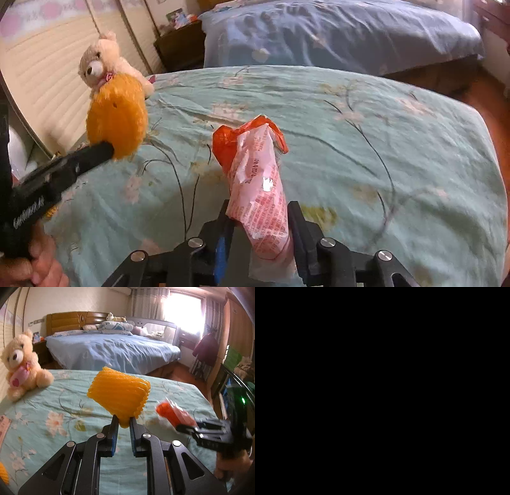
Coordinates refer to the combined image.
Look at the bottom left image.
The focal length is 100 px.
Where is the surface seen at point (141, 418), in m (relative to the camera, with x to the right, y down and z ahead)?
(0.041, 0.058, 0.213)

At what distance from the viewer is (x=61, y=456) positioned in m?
0.050

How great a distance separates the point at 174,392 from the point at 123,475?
29.3 cm

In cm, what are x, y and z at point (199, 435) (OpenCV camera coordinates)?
(12.7, 7.0, 11.3)

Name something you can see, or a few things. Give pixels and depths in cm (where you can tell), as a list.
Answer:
- cream teddy bear [21, 363]
- orange foam net [119, 396]
- wooden headboard [73, 322]: 162.6 cm

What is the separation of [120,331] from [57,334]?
3.794 feet

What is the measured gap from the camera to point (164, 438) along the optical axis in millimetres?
172

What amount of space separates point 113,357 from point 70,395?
0.989ft

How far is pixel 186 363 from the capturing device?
2143 millimetres

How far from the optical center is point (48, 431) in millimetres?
146

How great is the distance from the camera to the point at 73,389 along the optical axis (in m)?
0.259

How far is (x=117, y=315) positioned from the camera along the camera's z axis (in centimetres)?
242.5

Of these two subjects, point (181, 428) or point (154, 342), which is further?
point (154, 342)

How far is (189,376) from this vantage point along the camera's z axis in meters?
1.782

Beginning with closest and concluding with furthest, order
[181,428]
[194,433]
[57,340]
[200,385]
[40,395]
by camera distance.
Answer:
[194,433] → [181,428] → [40,395] → [57,340] → [200,385]

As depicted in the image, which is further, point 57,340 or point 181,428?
point 57,340

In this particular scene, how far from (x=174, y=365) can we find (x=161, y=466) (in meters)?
1.834

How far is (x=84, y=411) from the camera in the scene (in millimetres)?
206
